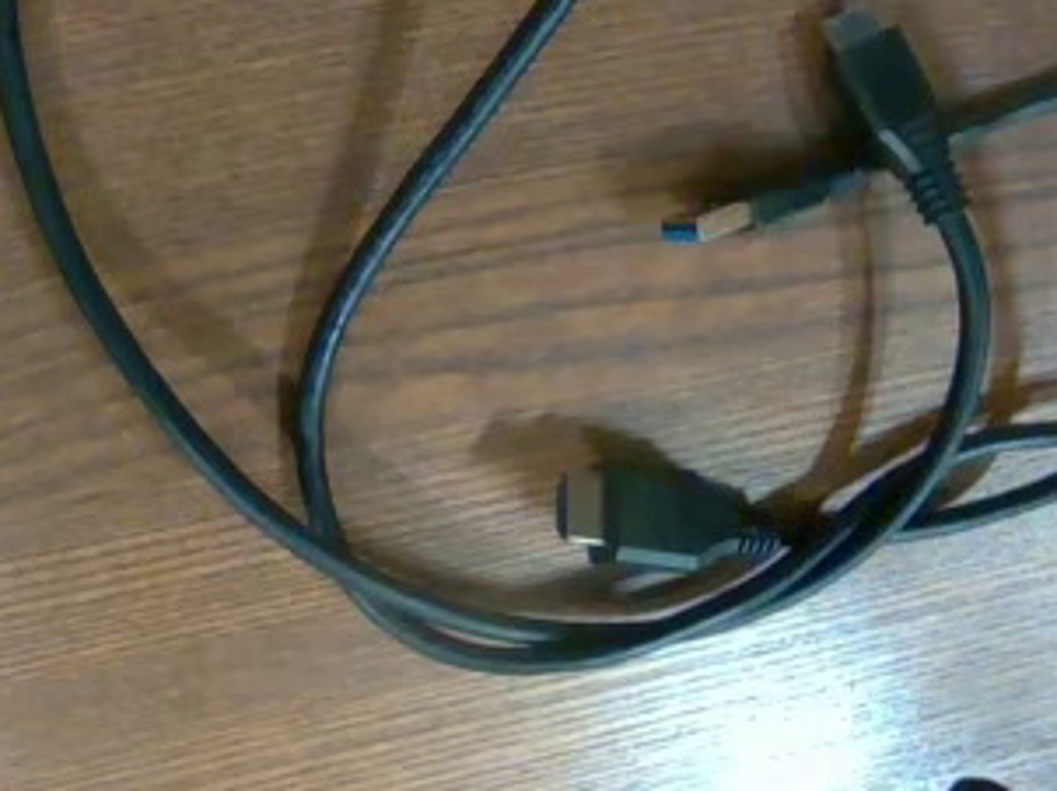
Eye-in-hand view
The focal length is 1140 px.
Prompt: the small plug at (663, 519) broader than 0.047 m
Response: No.

